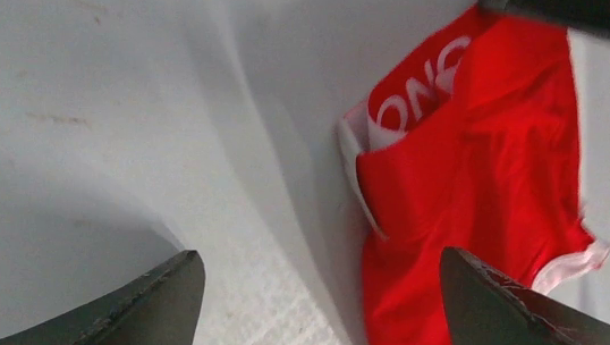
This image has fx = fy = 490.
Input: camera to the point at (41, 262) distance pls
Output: It's 12.5 cm away.
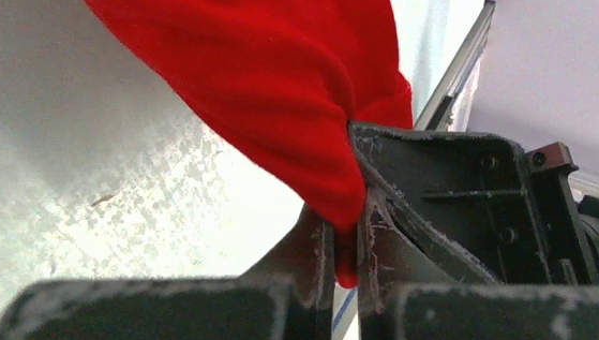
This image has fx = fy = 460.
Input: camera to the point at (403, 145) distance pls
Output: It's 16.0 cm away.
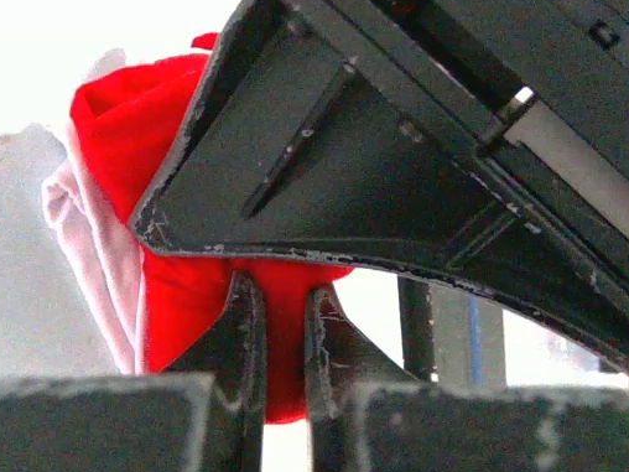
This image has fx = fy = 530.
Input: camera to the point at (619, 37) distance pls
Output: It's 8.2 cm away.
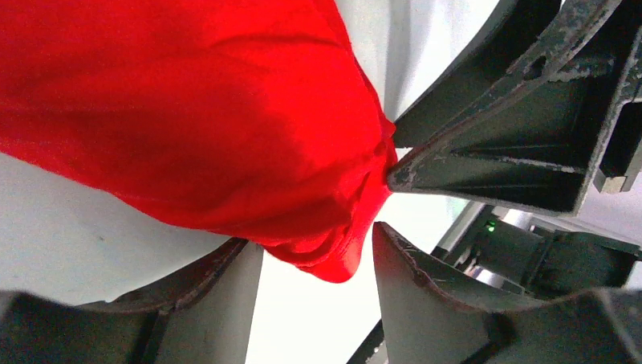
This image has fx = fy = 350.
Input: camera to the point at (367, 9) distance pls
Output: It's 15.6 cm away.
